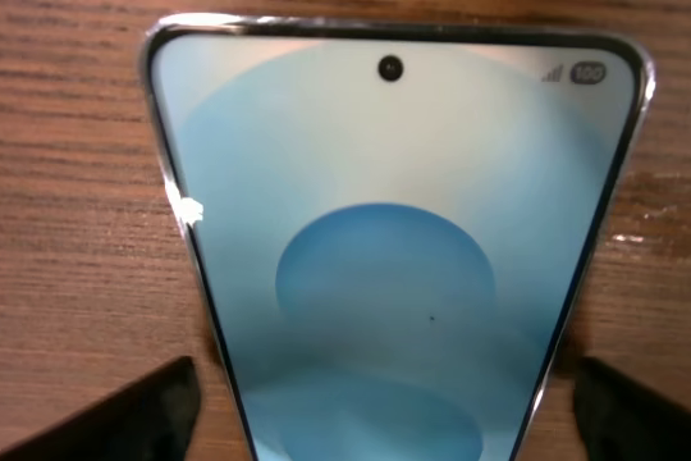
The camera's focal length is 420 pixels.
Give the up/down error between the gripper's forward axis and the phone, measured in the wrist camera view.
(A) 2.1 in down
(B) 2.1 in up
Answer: (B) 2.1 in up
